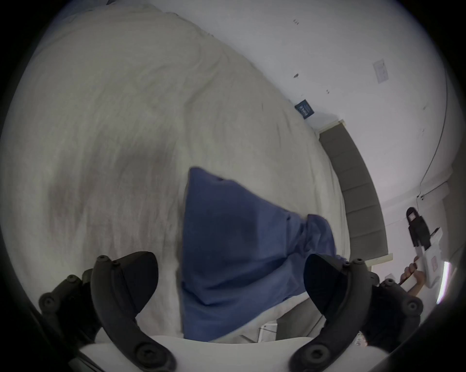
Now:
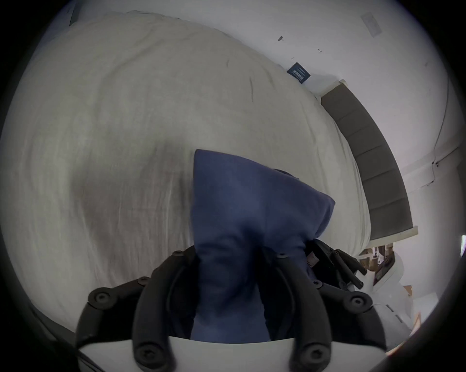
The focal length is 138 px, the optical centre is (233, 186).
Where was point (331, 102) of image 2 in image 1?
[328, 140]
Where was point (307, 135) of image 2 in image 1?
[309, 177]
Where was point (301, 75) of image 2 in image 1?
[306, 112]
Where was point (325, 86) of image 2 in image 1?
[325, 123]
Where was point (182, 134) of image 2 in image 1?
[250, 181]
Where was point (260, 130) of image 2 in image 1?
[285, 176]
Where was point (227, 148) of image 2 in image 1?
[270, 192]
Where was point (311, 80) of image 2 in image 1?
[314, 116]
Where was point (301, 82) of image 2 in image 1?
[305, 118]
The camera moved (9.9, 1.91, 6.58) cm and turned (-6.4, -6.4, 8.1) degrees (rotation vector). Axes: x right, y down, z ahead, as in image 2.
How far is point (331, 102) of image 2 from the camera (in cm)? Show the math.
Match in image 1: (328, 140)
Lens distortion: too large to triangulate
Depth: about 75.7 cm
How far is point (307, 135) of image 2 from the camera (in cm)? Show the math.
Match in image 1: (309, 177)
Lens distortion: too large to triangulate
Depth: about 33.1 cm
